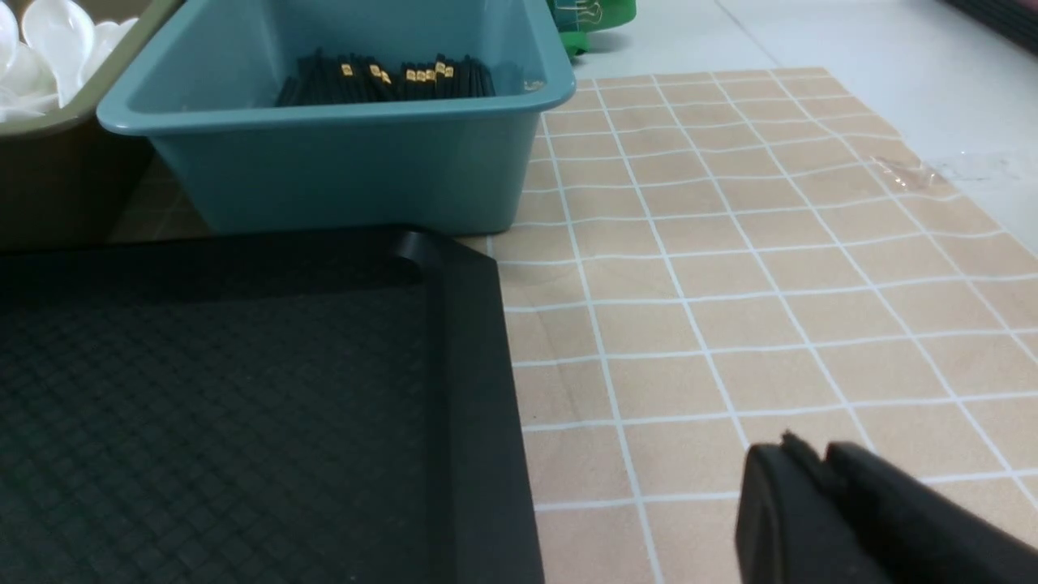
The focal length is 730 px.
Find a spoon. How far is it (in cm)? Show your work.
Position in the image: (70, 47)
Endpoints: (42, 57), (94, 29)
Apparent size = sqrt((94 - 42)^2 + (57 - 29)^2) = 59 px
Real size: about 3.6 cm
Distance = focal length * real size / apparent size = 730 * 3.6 / 59 = 44.5 cm
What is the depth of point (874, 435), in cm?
30.5
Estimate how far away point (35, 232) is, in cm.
38.6
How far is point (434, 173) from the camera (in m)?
0.381
